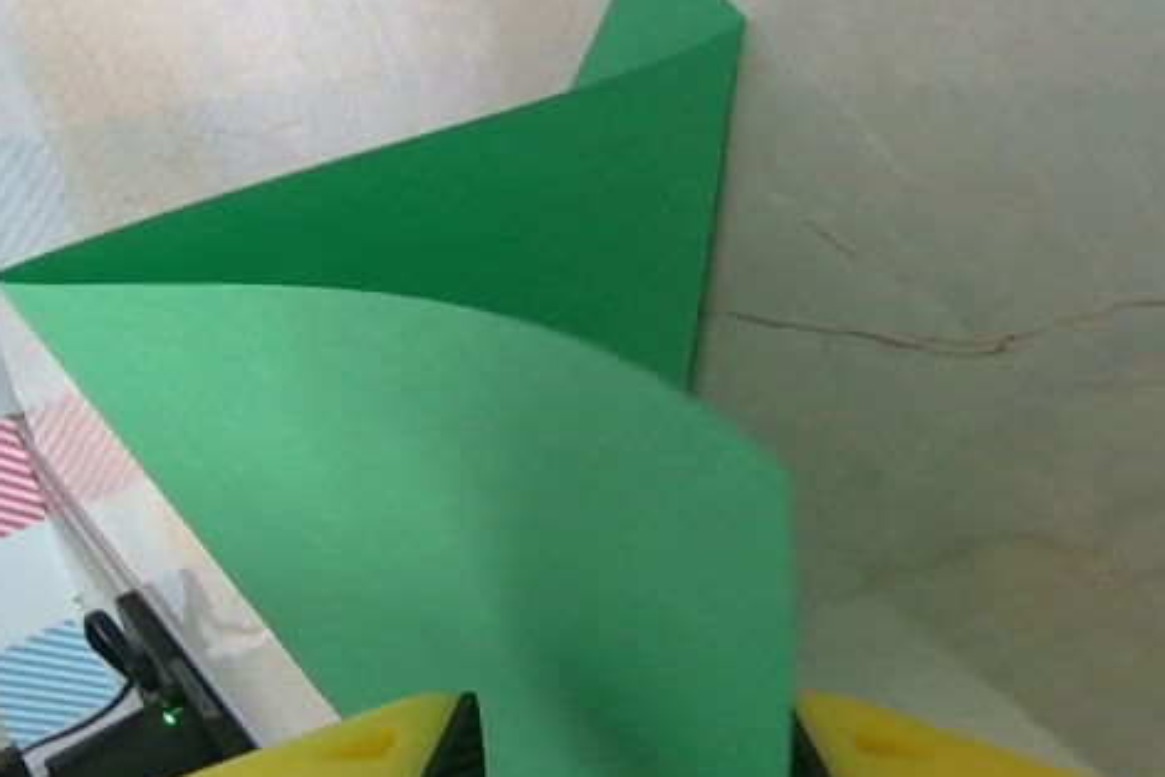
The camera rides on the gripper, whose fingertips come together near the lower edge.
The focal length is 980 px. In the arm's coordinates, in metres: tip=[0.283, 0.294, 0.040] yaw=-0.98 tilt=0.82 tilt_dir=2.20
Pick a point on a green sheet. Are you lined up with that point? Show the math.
Green sheet: at (396, 369)
Where the gripper would land if it went straight down: (817, 592)
Error right in the image ≈ -0.017 m
Error up in the image ≈ 0.037 m
Image right, in the arm's axes = (cos(yaw), sin(yaw)) = (cos(-0.98), sin(-0.98)) = (0.557, -0.830)
Image up, in the arm's axes = (-sin(yaw), cos(yaw)) = (0.830, 0.557)
Move = error right · image right + error up · image up = -0.017 · (0.557, -0.830) + 0.037 · (0.830, 0.557) = (0.021, 0.035) m
Goal = tip + move = (0.283, 0.294) + (0.021, 0.035) = (0.304, 0.329) m
Length of the move = √(0.021² + 0.035²) = 0.041 m
Lined up (within 0.02 m)? 0.041 ≥ 0.02, so no
